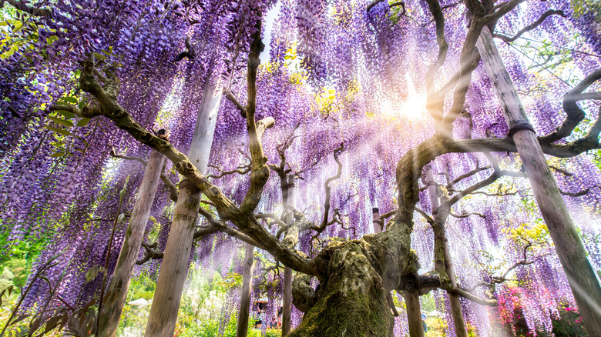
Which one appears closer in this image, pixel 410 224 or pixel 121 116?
pixel 121 116

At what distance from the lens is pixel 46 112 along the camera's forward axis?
244 centimetres

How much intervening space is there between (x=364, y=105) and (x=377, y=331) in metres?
4.62

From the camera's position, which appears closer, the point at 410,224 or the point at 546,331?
the point at 410,224

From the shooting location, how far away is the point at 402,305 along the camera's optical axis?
7.73 metres

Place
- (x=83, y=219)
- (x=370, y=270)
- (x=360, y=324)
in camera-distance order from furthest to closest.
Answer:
(x=83, y=219)
(x=370, y=270)
(x=360, y=324)

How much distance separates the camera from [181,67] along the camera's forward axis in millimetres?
3537

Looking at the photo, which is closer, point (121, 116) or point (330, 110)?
point (121, 116)

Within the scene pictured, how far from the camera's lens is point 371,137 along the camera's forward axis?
5668mm

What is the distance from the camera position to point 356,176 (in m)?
6.30

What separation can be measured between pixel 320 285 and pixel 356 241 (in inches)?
19.8

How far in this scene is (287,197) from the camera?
5316mm

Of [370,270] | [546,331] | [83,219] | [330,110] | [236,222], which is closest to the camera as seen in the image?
[370,270]

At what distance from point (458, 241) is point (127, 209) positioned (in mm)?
7692

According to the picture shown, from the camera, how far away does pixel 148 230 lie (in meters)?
5.48

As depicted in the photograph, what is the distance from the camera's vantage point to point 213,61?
3.31m

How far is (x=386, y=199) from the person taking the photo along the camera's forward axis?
6590 millimetres

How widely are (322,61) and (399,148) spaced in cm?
321

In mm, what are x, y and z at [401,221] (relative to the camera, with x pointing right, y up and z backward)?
(1140, -607, -2920)

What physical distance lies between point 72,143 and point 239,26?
8.71 feet

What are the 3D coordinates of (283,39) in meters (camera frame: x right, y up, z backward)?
(-0.26, 2.06, -4.12)

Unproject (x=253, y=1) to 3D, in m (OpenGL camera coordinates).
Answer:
(-0.33, 1.15, -1.77)

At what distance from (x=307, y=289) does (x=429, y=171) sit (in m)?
3.38
